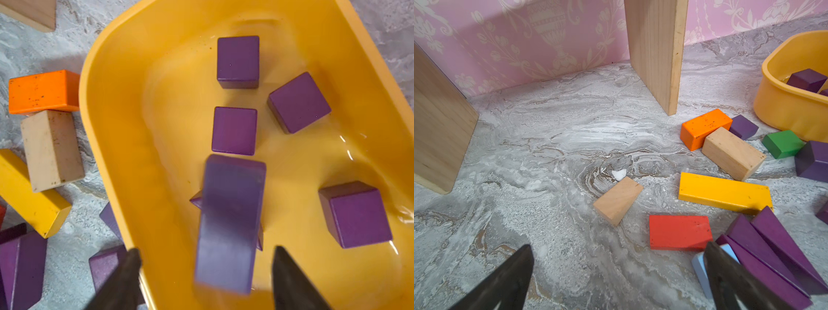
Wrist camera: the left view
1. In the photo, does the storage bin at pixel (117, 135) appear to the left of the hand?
Yes.
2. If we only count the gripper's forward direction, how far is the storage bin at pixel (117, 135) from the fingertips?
Around 8.8 cm.
